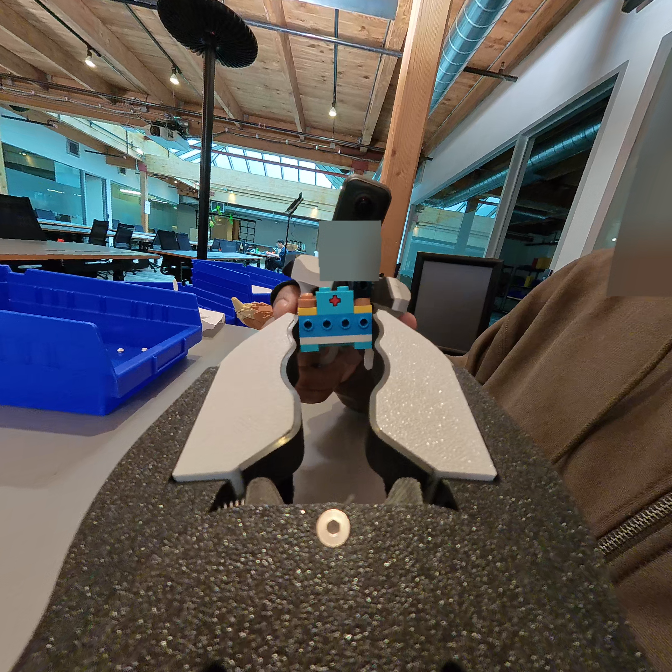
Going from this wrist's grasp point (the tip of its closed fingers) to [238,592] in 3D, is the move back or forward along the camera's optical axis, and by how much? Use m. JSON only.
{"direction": "back", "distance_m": 0.102}

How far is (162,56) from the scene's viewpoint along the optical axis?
4.10 m

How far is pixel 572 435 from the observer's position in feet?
0.71

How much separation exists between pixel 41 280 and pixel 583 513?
690 millimetres

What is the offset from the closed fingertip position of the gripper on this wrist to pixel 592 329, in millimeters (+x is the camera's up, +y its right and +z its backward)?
(-3, 233, -111)

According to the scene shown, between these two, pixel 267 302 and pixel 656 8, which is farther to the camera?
pixel 656 8

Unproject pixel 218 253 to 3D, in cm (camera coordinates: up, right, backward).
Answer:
(138.0, -196.0, -471.9)

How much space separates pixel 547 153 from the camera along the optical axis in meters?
3.07

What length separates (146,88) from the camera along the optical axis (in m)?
4.45

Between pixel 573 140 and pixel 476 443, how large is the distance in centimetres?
409.7

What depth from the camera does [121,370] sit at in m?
0.28

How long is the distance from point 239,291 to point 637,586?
2.796 ft

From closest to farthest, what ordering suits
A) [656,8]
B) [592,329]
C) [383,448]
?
[383,448]
[592,329]
[656,8]

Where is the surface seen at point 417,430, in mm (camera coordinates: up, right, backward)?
(-24, 21, -72)

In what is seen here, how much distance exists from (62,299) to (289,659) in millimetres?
591

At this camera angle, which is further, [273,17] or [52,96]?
[52,96]

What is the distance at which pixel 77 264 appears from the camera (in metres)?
2.21

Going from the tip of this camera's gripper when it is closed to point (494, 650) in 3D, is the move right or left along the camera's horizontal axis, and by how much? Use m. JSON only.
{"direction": "right", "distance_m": 0.021}

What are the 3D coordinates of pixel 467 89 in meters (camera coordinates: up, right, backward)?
(3.258, 1.734, -3.720)

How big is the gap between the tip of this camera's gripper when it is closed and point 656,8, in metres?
2.91

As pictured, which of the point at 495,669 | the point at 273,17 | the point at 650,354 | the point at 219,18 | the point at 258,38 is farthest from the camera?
the point at 258,38

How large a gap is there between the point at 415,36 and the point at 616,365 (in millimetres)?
2007

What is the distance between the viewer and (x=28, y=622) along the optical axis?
0.14 metres

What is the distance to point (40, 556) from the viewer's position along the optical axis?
16.6cm

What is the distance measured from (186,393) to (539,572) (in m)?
0.09

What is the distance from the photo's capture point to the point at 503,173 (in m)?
3.43

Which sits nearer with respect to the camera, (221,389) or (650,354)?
(221,389)
